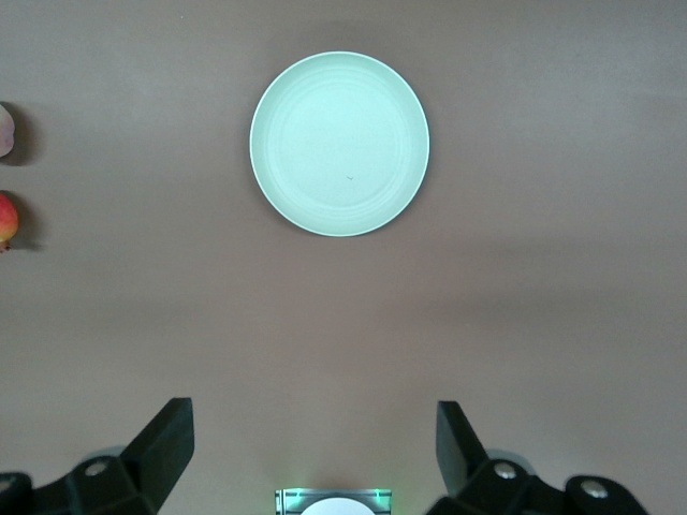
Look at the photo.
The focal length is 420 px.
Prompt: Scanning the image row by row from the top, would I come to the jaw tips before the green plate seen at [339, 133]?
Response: No

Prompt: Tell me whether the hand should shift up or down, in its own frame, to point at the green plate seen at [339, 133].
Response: Up

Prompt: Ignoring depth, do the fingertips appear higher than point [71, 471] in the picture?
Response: Yes

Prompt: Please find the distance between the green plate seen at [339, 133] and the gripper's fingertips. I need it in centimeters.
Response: About 43.9 cm

